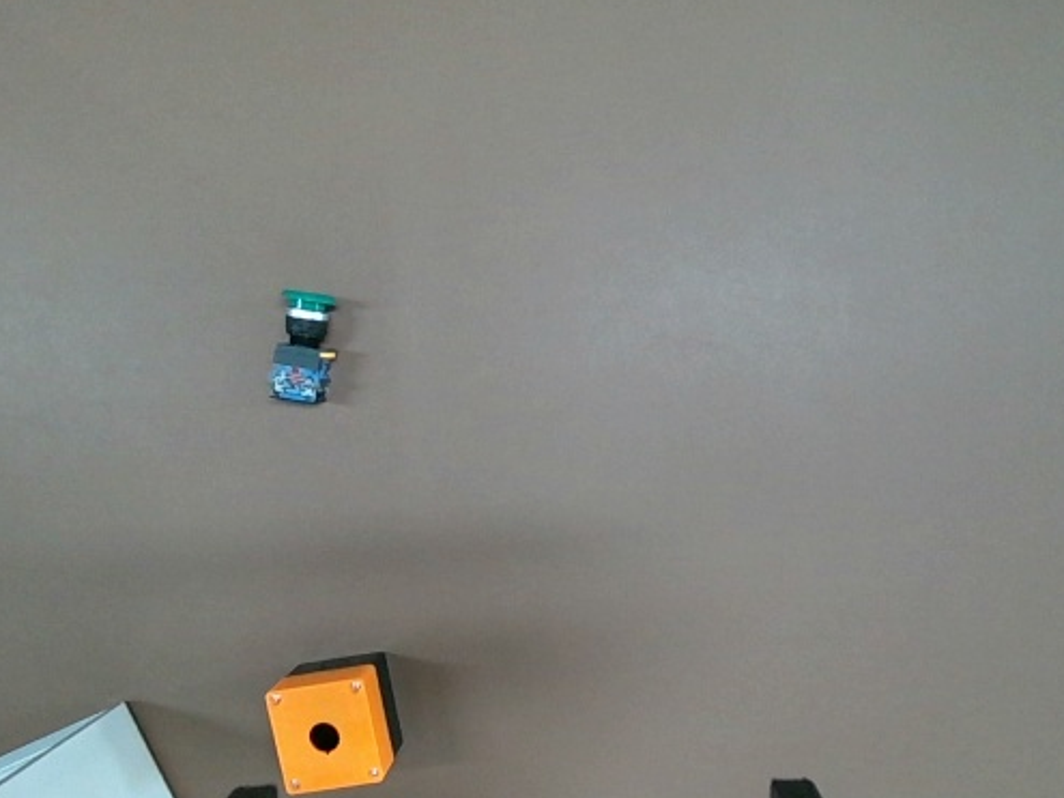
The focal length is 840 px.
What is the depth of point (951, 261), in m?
0.598
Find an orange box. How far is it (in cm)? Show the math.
Pixel: (334, 717)
Opposite edges: (274, 736), (397, 713)
Size in the image = √((397 − 274)² + (736 − 713)²) = 125 px
Real size ≈ 8.8 cm
Depth = focal length × real size ÷ size in the image = 840 × 8.8 ÷ 125 = 59.1 cm
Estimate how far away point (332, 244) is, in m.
0.606
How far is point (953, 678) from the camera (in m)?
0.636
